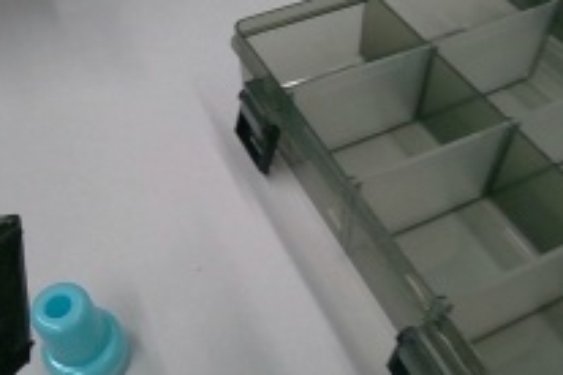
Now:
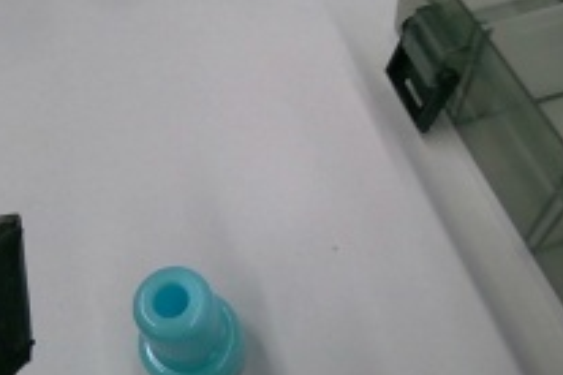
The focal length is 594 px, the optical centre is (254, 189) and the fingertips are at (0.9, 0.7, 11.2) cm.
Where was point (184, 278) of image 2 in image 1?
[69, 290]
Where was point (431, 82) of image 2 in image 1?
[260, 136]
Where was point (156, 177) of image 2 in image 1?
[57, 227]
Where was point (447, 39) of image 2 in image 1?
[267, 103]
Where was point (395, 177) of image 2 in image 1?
[246, 211]
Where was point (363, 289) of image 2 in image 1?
[221, 297]
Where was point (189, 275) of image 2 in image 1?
[73, 288]
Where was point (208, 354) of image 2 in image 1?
[93, 350]
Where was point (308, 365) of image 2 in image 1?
[179, 358]
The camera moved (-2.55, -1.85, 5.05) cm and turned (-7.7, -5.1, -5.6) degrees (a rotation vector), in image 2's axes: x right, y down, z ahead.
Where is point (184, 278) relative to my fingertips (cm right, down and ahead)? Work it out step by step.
Match in image 1: (69, 290)
Lens distortion: small
With the camera's turn undone = (69, 290) rotated by (7.7, 5.1, 5.6) degrees = (123, 193)
Parallax in y = 193 - 278 = -85 px
Pixels from centre = 193 - 189 = 4 px
Depth = (focal length · move down - pixels from centre · move ahead) / parallax = (594 · (-1.85) - 4 · 5.05) / (-85) = (-1098.9 - 20.2) / (-85) = -1119.1 / (-85) = 13.2 cm
Right of the camera = (x - centre x) · depth / focal length = (184 - 254) · 13.2 / 594 = -1.6 cm
Down from the camera = (y - centre y) · depth / focal length = (278 - 189) · 13.2 / 594 = 2.0 cm
From the fingertips = (right, down, depth) - fingertips = (-1.6, 2.0, 13.2) - (0.9, 0.7, 11.2) = (-2.5, 1.3, 2.0) cm
Is that point where the fingertips would close? no
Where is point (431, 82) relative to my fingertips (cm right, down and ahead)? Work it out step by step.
Match in image 1: (260, 136)
Lens distortion: small
With the camera's turn undone = (260, 136) rotated by (7.7, 5.1, 5.6) degrees = (323, 57)
Parallax in x = 323 - 431 = -108 px
Pixels from centre = 323 - 254 = 69 px
Depth = (focal length · move right - pixels from centre · move ahead) / parallax = (594 · (-2.55) - 69 · 5.05) / (-108) = (-1514.7 - 348.45) / (-108) = -1863.15 / (-108) = 17.3 cm
Right of the camera = (x - centre x) · depth / focal length = (431 - 254) · 17.3 / 594 = 5.2 cm
Down from the camera = (y - centre y) · depth / focal length = (82 - 189) · 17.3 / 594 = -3.1 cm
From the fingertips = (right, down, depth) - fingertips = (5.2, -3.1, 17.3) - (0.9, 0.7, 11.2) = (4.3, -3.8, 6.1) cm
Is that point where the fingertips would close? no
